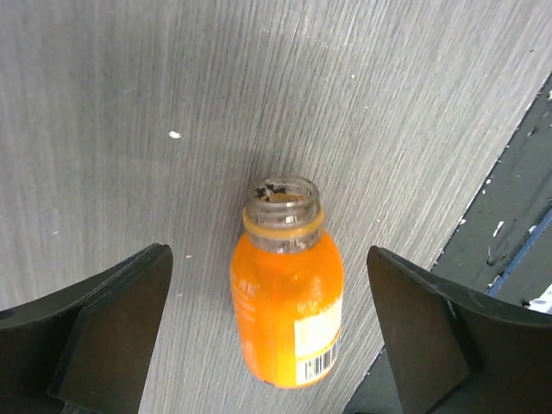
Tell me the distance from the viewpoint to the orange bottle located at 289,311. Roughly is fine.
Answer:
6 inches
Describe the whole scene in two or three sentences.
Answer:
A small bottle with an orange body and a clear, open neck is on a grey, streaked surface. Two dark gripper fingers reach in from the lower left and lower right, on either side of it. At the right, beyond the edge of the surface, there is a dark area with some pale specks and a blue strip.
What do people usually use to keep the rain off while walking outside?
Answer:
People usually use an umbrella.
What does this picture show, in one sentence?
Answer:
It shows a small open bottle on a grey surface between two dark gripper fingers.
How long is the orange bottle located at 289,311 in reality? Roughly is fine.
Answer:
4 inches
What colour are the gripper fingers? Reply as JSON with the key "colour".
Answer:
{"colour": "black"}
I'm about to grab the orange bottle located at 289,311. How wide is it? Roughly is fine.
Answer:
2 inches
